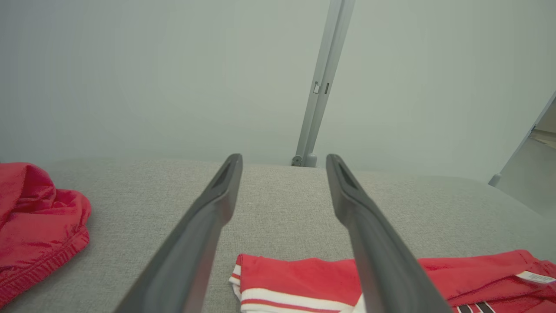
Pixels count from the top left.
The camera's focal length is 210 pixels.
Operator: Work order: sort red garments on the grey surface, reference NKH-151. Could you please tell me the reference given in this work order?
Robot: The reference given in the work order is NKH-151.
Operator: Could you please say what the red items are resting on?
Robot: A grey, speckled surface
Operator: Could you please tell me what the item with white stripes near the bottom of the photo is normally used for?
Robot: Wearing as clothing
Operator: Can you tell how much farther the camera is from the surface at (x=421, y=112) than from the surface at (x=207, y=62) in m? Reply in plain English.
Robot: From the camera, the surface at (x=421, y=112) is more distant than the surface at (x=207, y=62) by 0.177 m.
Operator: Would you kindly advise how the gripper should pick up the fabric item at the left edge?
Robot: Please pinch a loose fold gently and lift slowly so the fabric doesn't snag or tear.
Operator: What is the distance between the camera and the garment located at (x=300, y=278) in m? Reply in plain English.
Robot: The garment located at (x=300, y=278) appears at a camera distance of 0.207 m.
